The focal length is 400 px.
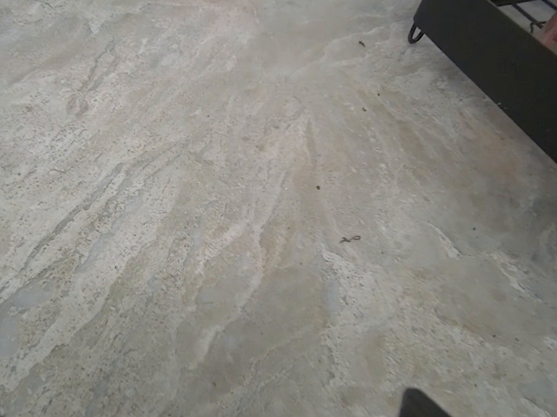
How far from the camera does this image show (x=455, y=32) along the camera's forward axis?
1.149 feet

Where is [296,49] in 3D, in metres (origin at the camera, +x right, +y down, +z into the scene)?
(0.014, -0.141, 0.383)

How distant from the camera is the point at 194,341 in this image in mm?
219

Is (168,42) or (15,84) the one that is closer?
(15,84)

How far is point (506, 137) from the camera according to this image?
14.25 inches

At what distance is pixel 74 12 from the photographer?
1.181ft

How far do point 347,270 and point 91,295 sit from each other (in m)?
0.154

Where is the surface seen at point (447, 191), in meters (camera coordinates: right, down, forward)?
(0.115, -0.013, 0.316)

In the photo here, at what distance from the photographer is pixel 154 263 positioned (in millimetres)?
237

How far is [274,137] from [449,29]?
16.9 cm

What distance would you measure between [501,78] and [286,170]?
0.172 metres

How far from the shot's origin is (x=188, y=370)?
0.690 ft

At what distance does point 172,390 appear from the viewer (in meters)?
0.203

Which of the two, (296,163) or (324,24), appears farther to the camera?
(324,24)

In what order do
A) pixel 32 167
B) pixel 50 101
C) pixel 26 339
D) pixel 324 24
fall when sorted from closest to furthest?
pixel 26 339 < pixel 32 167 < pixel 50 101 < pixel 324 24

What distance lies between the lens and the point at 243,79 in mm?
347

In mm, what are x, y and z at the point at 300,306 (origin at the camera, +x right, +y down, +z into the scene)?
(10, 52, 244)

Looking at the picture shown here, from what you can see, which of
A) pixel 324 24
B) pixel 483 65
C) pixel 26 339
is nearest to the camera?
pixel 26 339

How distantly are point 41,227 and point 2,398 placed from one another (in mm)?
92

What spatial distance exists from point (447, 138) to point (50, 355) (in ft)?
1.036

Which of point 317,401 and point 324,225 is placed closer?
point 317,401

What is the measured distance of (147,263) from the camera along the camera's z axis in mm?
236

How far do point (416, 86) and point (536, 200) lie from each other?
0.408ft
